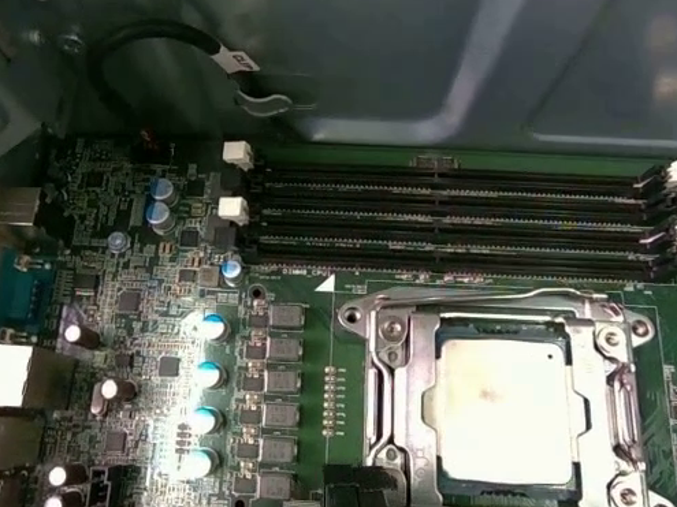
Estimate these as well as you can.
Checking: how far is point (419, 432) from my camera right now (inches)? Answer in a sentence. The range from the camera to point (419, 432) is 6.4 in.
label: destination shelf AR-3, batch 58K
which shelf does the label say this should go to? shelf AR-3
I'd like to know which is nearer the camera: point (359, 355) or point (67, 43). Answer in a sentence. Comparing how far point (359, 355) and point (67, 43) are from the camera, the nearer is point (67, 43).
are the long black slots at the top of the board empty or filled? they look empty
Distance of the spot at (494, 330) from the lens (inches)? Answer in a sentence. The distance between the lens and the spot at (494, 330) is 7.0 in.
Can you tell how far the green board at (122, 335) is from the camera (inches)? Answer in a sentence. The green board at (122, 335) has a depth from the camera of 6.9 in.
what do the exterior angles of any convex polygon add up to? they always add up to 360 degrees.
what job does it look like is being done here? working on a computer's insides
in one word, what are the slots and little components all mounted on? motherboard
